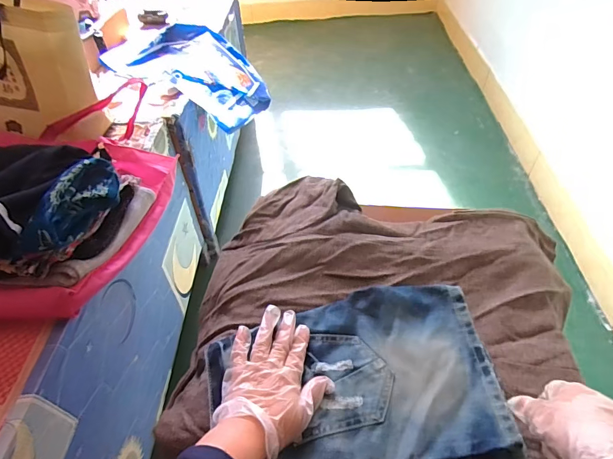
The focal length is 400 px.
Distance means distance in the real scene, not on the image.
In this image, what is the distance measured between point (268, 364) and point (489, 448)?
0.267 m

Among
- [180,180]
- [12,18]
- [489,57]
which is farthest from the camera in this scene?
[489,57]

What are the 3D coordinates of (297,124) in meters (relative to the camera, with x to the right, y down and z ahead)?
(-0.044, -0.467, 1.780)

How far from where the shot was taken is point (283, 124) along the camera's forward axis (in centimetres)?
177.0

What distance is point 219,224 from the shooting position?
1.260 metres

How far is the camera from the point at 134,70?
108.1 cm

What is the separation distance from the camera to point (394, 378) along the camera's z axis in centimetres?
52.6

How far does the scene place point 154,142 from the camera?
0.833m

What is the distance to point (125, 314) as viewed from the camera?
0.677 metres

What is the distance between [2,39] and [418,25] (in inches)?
90.58

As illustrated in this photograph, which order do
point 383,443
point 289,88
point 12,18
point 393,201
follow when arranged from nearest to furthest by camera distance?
point 383,443 < point 12,18 < point 393,201 < point 289,88

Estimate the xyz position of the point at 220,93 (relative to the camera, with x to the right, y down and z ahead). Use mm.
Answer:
(-227, -359, 1042)

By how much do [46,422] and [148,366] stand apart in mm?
289

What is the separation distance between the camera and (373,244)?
26.56 inches

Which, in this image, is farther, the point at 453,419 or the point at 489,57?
the point at 489,57

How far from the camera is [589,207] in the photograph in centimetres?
116.1

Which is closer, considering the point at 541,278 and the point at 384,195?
the point at 541,278

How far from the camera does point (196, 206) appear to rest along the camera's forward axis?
1.086 meters

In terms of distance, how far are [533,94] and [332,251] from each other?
118.8 centimetres

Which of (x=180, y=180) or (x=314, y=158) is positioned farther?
(x=314, y=158)

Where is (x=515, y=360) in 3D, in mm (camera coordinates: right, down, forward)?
(279, 175, 557)

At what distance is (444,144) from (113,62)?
123.4 centimetres

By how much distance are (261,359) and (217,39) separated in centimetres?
101.8
